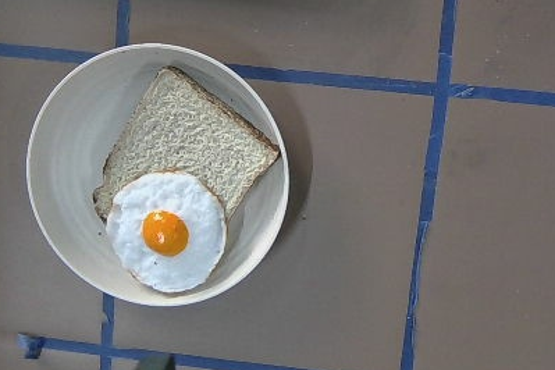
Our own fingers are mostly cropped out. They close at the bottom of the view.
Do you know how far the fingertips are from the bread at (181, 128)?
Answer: My estimate: 34.6 cm.
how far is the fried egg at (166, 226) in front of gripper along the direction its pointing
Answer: Close to 31.5 cm.
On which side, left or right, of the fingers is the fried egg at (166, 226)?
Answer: The fried egg at (166, 226)? left.
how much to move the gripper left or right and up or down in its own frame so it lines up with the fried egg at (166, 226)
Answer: It's 12.8 cm to the left and 4.7 cm down in the gripper's frame.
